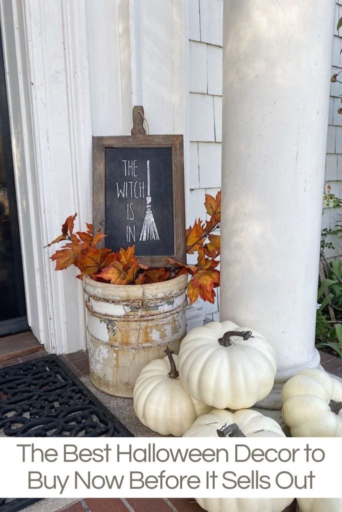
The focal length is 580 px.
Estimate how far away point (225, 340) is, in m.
1.417
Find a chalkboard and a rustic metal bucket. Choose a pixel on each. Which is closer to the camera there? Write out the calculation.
Chalkboard: pixel (141, 195), depth ≈ 188.7 cm
Rustic metal bucket: pixel (131, 328), depth ≈ 164.1 cm
Depths: 164.1 < 188.7
Closer: rustic metal bucket
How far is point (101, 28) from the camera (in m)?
1.885
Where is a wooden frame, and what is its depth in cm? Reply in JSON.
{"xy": [176, 187], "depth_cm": 187.1}
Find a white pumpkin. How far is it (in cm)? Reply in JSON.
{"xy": [232, 420], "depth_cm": 136.5}
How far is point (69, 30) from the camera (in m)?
1.807
